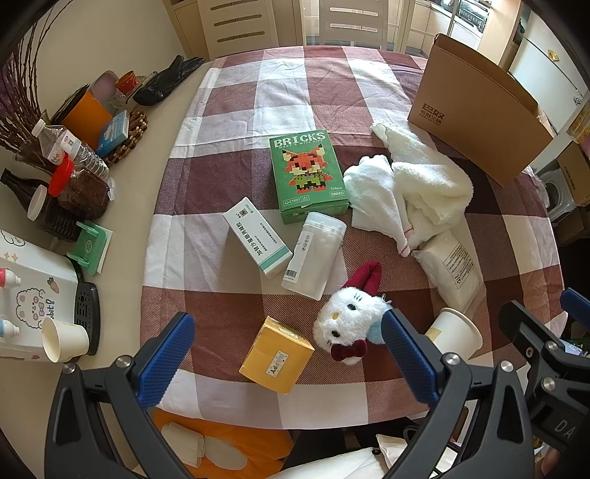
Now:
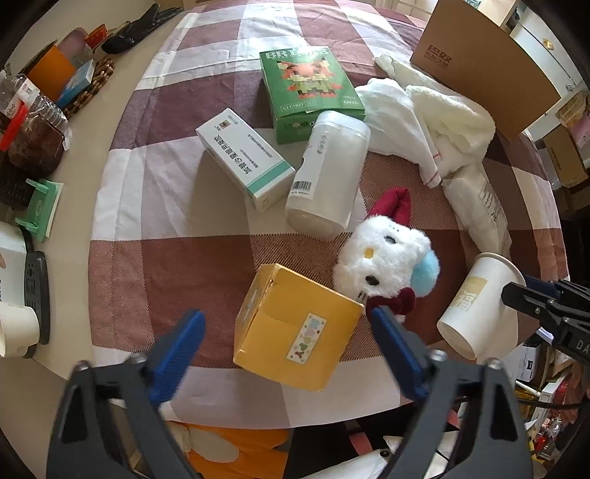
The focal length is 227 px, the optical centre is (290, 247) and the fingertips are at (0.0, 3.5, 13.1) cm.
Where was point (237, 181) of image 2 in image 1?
[253, 258]
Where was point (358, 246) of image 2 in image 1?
[329, 310]
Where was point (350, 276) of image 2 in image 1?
[321, 330]
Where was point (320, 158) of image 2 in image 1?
[304, 254]
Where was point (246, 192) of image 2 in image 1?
[259, 267]
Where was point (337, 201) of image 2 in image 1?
[316, 280]
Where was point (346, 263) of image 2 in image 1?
[320, 321]
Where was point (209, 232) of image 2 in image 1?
[234, 290]
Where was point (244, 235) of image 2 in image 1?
[258, 294]
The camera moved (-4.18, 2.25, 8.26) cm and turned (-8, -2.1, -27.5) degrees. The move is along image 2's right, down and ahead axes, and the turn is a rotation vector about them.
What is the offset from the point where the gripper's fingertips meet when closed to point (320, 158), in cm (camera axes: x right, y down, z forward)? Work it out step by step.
Same point in image 1: (304, 254)
Lens distortion: too large to triangulate
Estimated depth ≈ 13.6 cm
Right of the camera ≈ 1.9 cm
Down from the camera ≈ -5.7 cm
From the fingertips = (right, down, depth) - fingertips = (1.9, -5.7, 13.6) - (0.0, 3.5, 13.1) = (1.9, -9.2, 0.5) cm
Between the fingers? no
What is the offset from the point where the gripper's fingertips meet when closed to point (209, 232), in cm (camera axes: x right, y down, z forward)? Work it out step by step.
Same point in image 1: (234, 290)
Lens distortion: too large to triangulate
Estimated depth ≈ 17.5 cm
Right of the camera ≈ -6.6 cm
Down from the camera ≈ -1.2 cm
From the fingertips = (right, down, depth) - fingertips = (-6.6, -1.2, 17.5) - (0.0, 3.5, 13.1) = (-6.6, -4.7, 4.4) cm
Between the fingers? no
